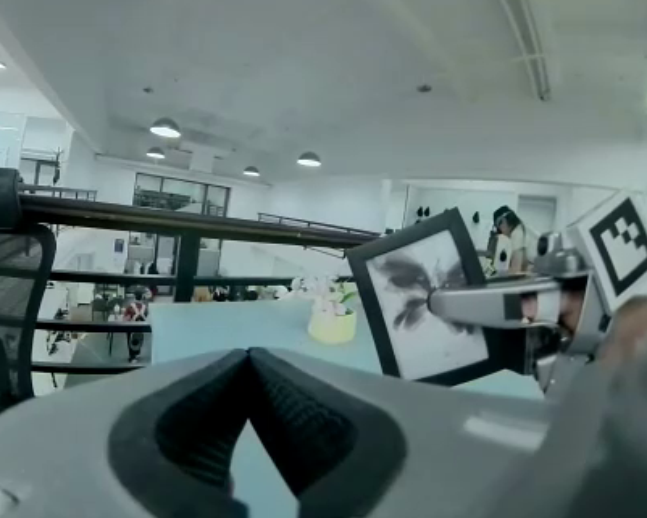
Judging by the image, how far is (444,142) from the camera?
414.3cm

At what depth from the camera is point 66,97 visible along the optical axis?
1477 millimetres

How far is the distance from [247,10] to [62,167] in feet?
13.144

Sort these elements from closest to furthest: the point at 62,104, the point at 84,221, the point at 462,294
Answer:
the point at 462,294 < the point at 84,221 < the point at 62,104

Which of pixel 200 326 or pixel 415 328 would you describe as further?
pixel 200 326

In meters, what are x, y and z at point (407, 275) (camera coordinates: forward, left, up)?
(0.234, -0.078, -0.015)

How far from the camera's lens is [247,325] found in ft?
1.966

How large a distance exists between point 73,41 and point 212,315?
10.816 feet

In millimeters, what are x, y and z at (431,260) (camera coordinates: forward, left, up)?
(229, -100, -3)

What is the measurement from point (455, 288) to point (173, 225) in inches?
27.94

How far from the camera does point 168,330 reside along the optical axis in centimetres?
45.7

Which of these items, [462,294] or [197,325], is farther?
[197,325]

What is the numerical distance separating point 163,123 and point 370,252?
13.286 feet

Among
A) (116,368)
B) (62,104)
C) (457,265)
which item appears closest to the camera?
(457,265)

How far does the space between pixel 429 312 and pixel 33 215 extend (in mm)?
845

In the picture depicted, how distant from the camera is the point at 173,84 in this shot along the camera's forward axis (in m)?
2.900

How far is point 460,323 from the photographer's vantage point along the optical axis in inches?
8.17

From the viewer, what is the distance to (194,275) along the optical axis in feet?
2.389

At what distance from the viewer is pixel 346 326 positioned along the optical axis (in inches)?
24.58

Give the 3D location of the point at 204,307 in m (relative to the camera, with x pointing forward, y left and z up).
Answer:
(0.622, 0.326, -0.144)

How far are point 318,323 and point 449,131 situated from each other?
15.039 feet

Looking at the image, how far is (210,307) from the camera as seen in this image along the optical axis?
63.4 cm

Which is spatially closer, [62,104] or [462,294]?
[462,294]
